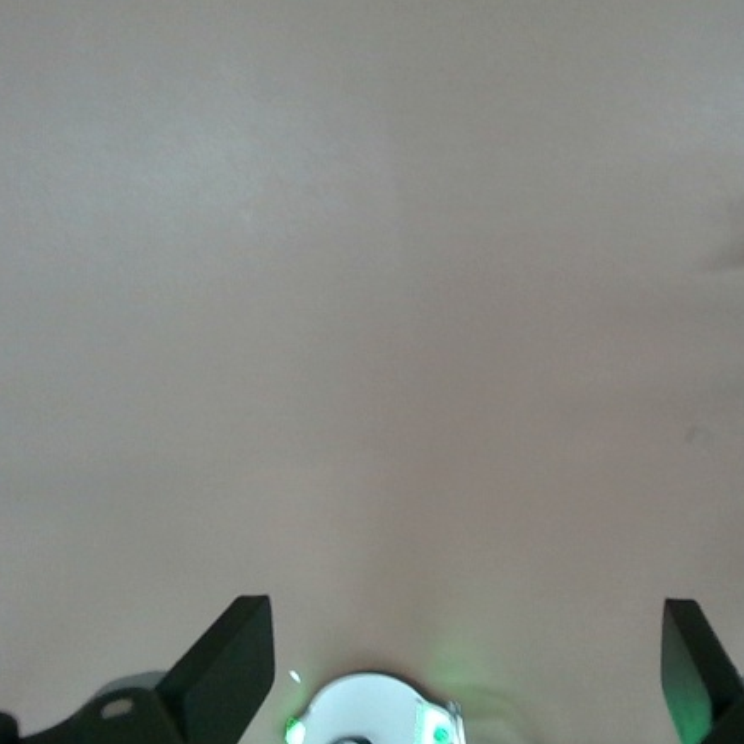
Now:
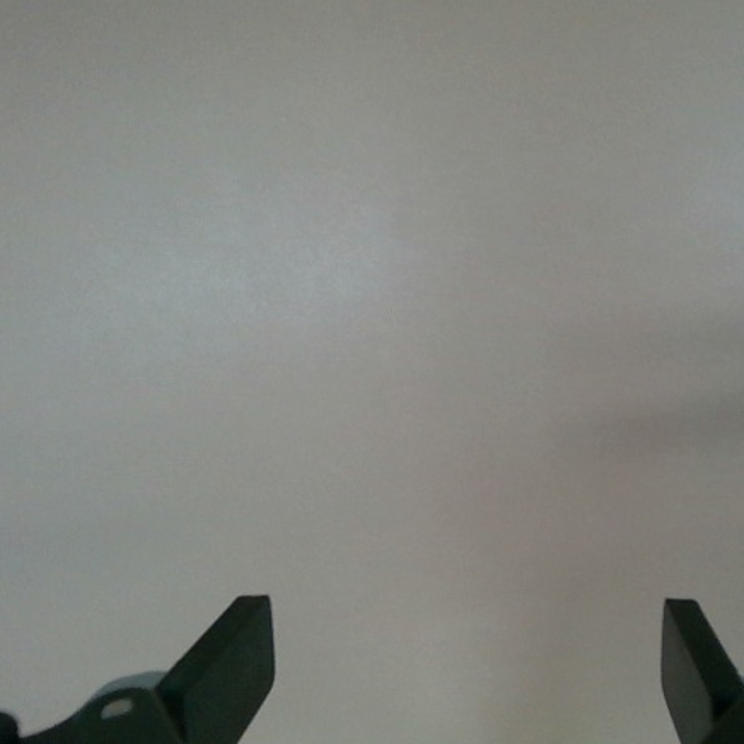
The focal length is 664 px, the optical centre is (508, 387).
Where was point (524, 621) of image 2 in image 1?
[385, 486]
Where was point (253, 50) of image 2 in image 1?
out of view
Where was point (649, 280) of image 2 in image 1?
[508, 156]
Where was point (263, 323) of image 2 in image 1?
[121, 181]
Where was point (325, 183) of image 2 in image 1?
[180, 36]
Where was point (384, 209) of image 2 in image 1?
[243, 67]
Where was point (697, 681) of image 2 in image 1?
on the gripper
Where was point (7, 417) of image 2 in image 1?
out of view
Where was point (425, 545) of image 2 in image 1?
[289, 409]
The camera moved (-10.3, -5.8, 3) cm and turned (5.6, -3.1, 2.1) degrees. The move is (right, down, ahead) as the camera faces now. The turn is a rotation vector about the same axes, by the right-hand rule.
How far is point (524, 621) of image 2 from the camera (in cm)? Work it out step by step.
Match in image 1: (385, 486)
Lens distortion: small
Without the rotation = (385, 486) rotated by (-5.6, 3.1, -2.1) degrees = (425, 556)
Shift in x = 425 - 524 = -99 px
Pixels from centre = 425 - 508 = -83 px
Depth = (focal length * move right - pixels from centre * move ahead) / shift = (664 * (-10.3) - (-83) * 3) / (-99) = (-6839.2 - (-249)) / (-99) = -6590.2 / (-99) = 66.6 cm
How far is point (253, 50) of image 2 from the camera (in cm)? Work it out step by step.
Match in image 1: out of view, so can't triangulate
Estimated depth ~ 57.4 cm
